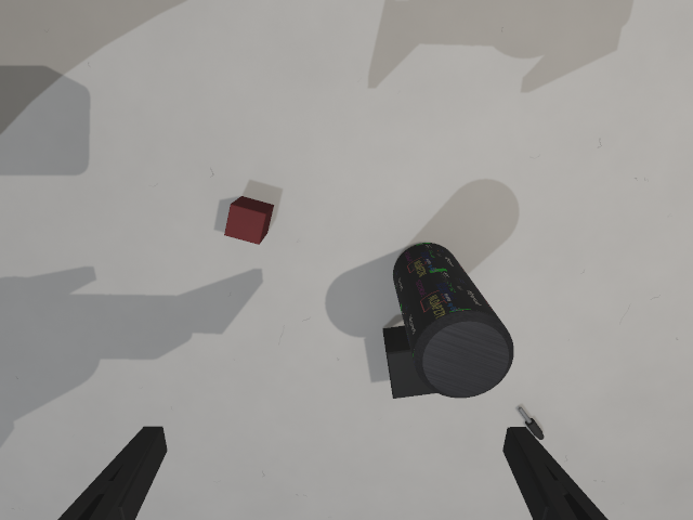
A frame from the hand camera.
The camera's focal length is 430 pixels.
<question>Which is closest to the gripper fingers — the block located at (248,220) or the can located at (449,324)?</question>
<answer>can</answer>
<question>How far across, left or right, is the block located at (402,365) from the jaws (inches)? Round it.</question>
<answer>right: 2</answer>
<question>Give the distance from the end effector fingertips to the plug located at (532,425). Report lengths in inches. Round it. Number only.</question>
<answer>13</answer>
